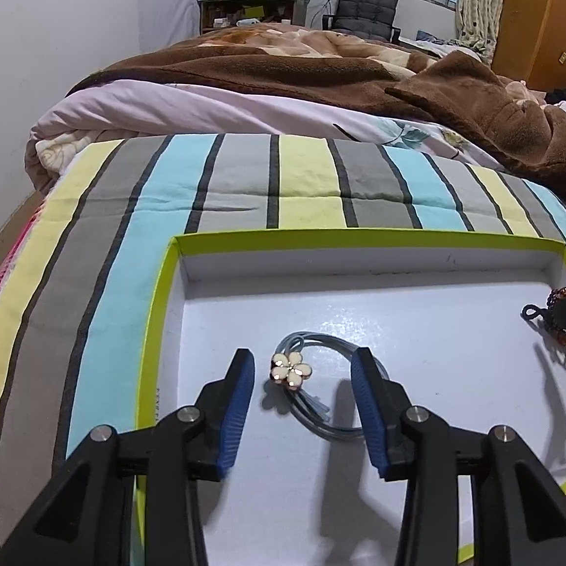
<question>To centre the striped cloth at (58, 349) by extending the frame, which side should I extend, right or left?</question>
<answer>left</answer>
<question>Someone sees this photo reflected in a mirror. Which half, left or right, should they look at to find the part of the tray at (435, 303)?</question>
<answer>left</answer>
